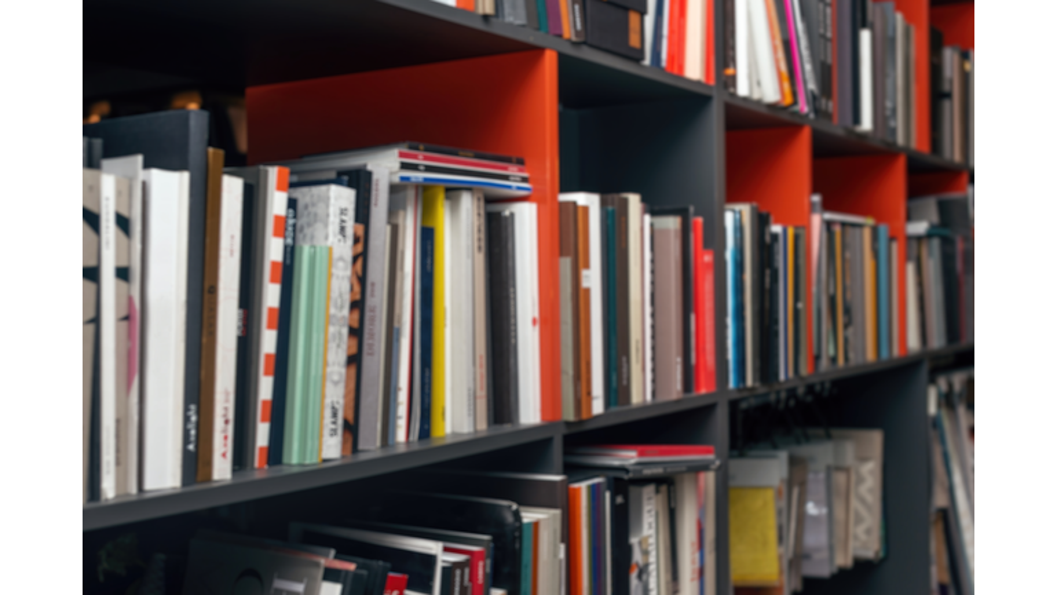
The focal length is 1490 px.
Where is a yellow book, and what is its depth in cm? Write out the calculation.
Position in the image: (439, 302)
Endpoints: (434, 186), (439, 437)
Apparent size = √((439 − 434)² + (437 − 186)²) = 251 px
True size ≈ 29.4 cm
Depth = focal length × true size ÷ apparent size = 1490 × 29.4 ÷ 251 = 174.5 cm
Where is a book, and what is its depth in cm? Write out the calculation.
Position in the image: (191, 157)
Endpoints: (158, 113), (194, 479)
Apparent size = √((194 − 158)² + (479 − 113)²) = 368 px
True size ≈ 35.2 cm
Depth = focal length × true size ÷ apparent size = 1490 × 35.2 ÷ 368 = 142.5 cm
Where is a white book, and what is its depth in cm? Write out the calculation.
Position in the image: (134, 309)
Endpoints: (131, 157), (131, 493)
Apparent size = 493 − 157 = 336 px
True size ≈ 31.2 cm
Depth = focal length × true size ÷ apparent size = 1490 × 31.2 ÷ 336 = 138.4 cm
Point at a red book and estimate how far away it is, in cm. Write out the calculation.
Position in the image: (698, 305)
Endpoints: (698, 391), (699, 218)
Apparent size = √((699 − 698)² + (391 − 218)²) = 173 px
True size ≈ 25.9 cm
Depth = focal length × true size ÷ apparent size = 1490 × 25.9 ÷ 173 = 223.1 cm
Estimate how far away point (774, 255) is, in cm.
245.6
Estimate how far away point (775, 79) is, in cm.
244.9
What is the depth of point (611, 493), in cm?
198.4
